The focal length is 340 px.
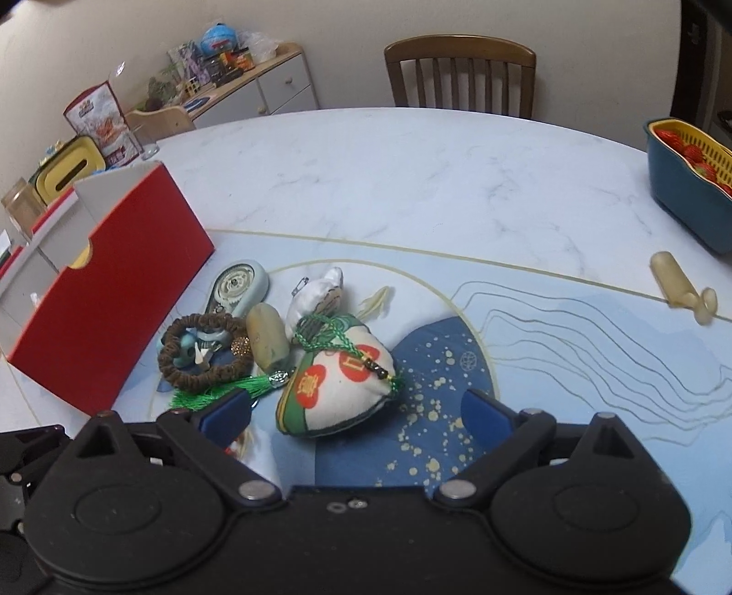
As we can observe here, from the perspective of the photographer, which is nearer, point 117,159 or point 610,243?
point 610,243

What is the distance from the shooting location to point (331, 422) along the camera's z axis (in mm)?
162

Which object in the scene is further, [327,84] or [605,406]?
[327,84]

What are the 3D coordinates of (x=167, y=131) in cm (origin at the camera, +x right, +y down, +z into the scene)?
(-46.5, -44.2, 64.6)

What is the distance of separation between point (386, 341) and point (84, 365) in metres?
0.23

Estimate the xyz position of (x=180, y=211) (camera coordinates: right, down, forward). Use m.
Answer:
(-0.158, -0.090, 0.263)

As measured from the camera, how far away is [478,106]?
2.904 feet

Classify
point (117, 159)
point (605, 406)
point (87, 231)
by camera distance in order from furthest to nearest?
point (117, 159), point (87, 231), point (605, 406)

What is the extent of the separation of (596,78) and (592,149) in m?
0.74

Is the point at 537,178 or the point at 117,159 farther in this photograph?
the point at 117,159

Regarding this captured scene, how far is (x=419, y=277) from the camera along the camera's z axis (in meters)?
0.25

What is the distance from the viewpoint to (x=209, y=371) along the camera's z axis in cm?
21.0

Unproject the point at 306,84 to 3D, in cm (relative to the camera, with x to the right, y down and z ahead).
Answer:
(-18.4, -80.9, 100.4)

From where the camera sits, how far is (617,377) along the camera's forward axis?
169 mm

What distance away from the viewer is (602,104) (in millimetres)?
710

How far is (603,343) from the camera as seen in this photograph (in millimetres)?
184

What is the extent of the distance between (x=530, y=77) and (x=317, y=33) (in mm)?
699

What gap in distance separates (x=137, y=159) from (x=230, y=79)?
0.39 meters

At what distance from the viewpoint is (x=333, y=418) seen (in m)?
0.16

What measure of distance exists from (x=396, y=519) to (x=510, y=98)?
3.676 ft

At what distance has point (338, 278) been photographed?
0.736 ft

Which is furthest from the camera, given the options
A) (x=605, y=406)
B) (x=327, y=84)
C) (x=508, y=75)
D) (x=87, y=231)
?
(x=327, y=84)

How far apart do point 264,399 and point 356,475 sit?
7.8 centimetres
